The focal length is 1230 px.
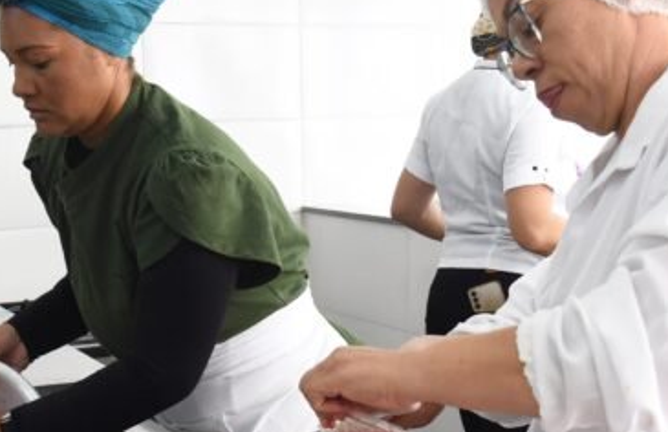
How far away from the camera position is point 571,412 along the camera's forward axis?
3.36 feet

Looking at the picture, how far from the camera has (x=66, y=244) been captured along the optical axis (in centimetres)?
180

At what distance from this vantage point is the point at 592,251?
1283 millimetres

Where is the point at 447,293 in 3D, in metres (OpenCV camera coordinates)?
(0.27, 0.19, 2.94)

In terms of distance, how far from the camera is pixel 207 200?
4.86ft

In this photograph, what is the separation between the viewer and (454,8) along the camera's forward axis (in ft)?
13.4

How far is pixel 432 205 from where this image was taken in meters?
3.17

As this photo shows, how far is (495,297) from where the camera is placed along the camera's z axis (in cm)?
285

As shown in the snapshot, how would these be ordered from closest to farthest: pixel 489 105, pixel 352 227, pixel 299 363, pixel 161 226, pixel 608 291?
1. pixel 608 291
2. pixel 161 226
3. pixel 299 363
4. pixel 489 105
5. pixel 352 227

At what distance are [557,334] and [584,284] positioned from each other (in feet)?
0.79

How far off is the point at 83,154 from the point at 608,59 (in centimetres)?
79

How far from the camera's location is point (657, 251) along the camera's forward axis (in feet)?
3.40

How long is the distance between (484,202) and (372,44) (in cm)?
121

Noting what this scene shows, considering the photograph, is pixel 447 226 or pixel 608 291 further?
pixel 447 226

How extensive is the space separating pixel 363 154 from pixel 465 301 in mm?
1160

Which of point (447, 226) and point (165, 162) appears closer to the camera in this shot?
point (165, 162)

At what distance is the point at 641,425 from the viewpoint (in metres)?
1.03

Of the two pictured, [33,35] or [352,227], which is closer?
[33,35]

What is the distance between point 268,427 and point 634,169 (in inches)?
30.2

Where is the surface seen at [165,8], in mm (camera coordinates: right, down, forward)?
(-487, -599, 3558)

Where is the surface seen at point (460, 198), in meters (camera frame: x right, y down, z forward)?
(0.30, -0.04, 2.92)

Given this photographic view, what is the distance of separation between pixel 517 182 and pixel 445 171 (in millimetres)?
253

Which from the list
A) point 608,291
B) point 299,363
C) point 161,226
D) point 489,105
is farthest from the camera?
point 489,105
